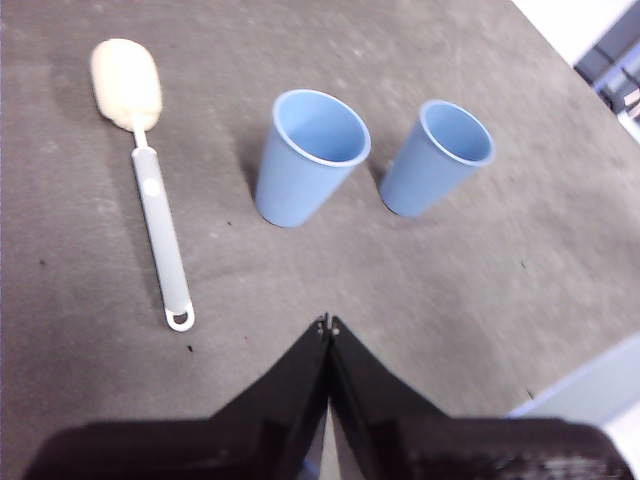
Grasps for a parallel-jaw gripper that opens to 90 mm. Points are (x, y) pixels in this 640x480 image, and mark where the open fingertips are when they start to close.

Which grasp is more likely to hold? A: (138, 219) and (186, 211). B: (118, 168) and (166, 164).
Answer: B

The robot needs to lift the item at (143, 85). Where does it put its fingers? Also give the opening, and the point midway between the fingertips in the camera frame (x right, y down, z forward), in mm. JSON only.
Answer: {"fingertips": [[123, 141], [157, 139]], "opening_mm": 29, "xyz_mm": [-166, -89, 407]}

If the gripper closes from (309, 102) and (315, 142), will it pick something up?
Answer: Yes

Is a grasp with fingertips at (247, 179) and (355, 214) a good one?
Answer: No

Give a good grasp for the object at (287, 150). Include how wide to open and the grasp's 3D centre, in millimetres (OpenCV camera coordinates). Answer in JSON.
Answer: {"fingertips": [[259, 135], [358, 165]], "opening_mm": 90, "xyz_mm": [-14, -76, 384]}

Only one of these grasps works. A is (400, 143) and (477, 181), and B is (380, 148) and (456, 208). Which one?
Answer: A

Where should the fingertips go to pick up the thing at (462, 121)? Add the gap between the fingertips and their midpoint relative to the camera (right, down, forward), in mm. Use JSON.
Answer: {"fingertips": [[407, 121], [478, 177]], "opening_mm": 90, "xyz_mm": [115, -91, 453]}

